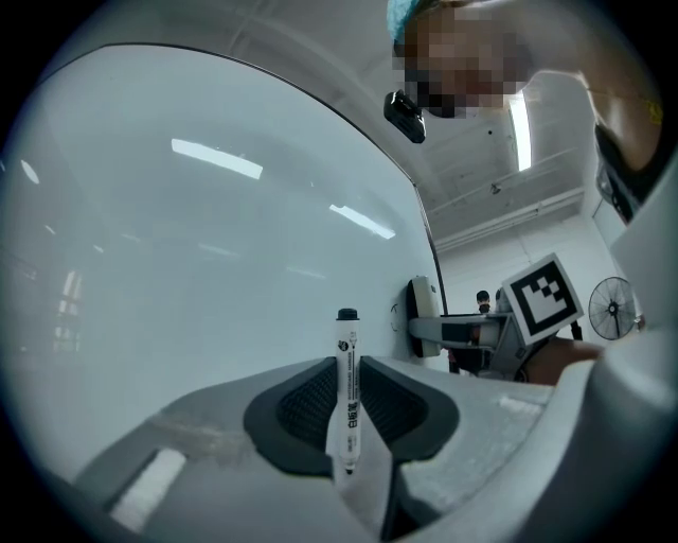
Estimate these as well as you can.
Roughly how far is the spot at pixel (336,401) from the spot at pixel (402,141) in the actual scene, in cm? 301.6 centimeters
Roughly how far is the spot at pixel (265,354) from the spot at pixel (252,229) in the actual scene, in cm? 10.2 centimeters
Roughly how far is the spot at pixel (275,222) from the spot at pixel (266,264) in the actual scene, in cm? 4.4 centimeters
